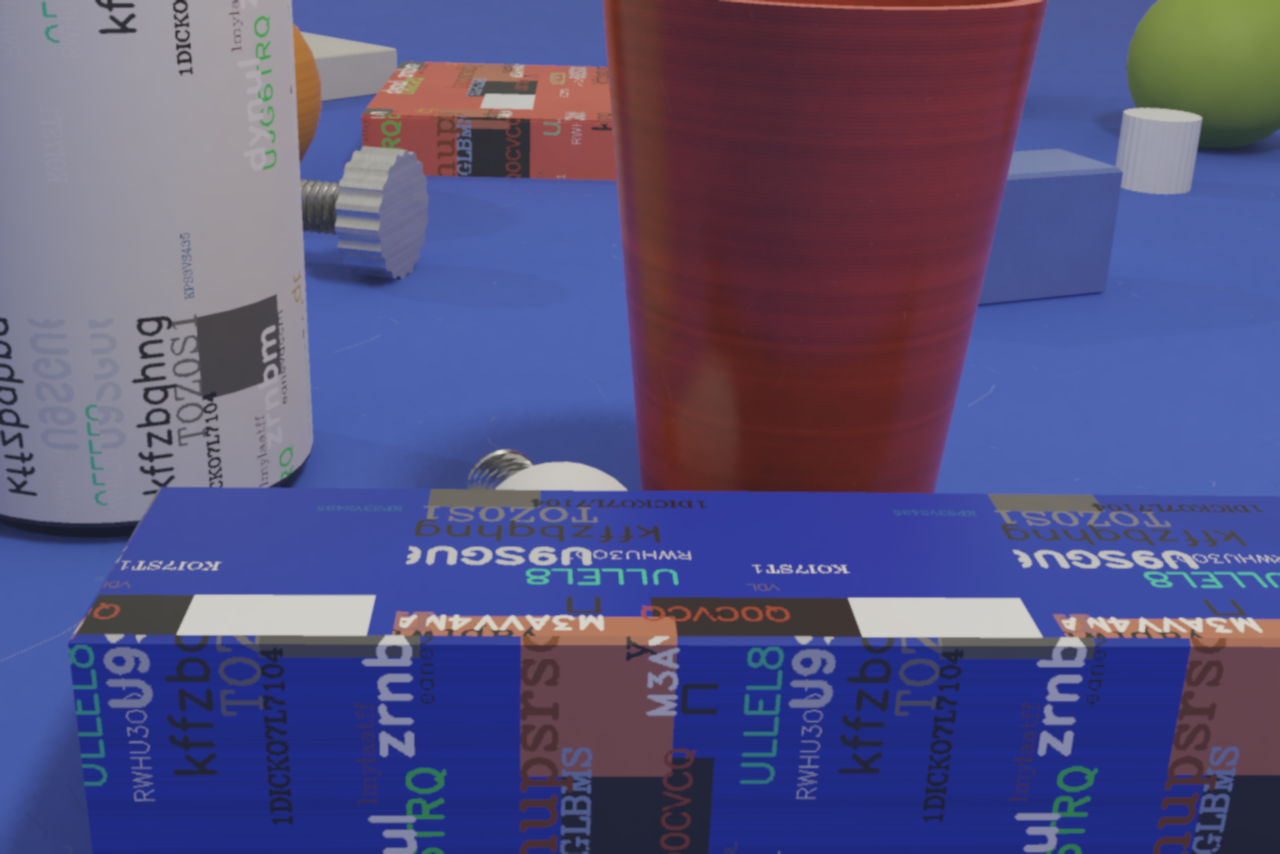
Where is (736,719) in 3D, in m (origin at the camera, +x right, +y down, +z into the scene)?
(0.012, 0.037, 0.196)

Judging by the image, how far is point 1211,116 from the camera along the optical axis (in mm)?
670

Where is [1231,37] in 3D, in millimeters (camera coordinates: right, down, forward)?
(251, -165, 656)

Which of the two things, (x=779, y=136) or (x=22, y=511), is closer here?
(x=779, y=136)

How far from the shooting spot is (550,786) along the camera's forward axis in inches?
7.79

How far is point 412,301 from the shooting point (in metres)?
0.45

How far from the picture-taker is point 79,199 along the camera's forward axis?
0.27 m

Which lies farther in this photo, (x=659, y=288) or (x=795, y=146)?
(x=659, y=288)

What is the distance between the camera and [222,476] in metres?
0.30

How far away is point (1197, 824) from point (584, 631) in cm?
8.7

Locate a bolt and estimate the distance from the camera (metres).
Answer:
(372,211), 0.442 metres

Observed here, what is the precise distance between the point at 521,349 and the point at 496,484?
13.5 cm

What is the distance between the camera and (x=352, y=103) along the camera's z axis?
739 mm

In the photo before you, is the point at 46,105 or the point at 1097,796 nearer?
the point at 1097,796

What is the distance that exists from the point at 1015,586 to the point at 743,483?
67mm

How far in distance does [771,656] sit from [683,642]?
11 mm

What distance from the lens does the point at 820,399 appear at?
255mm

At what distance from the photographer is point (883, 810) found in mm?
202
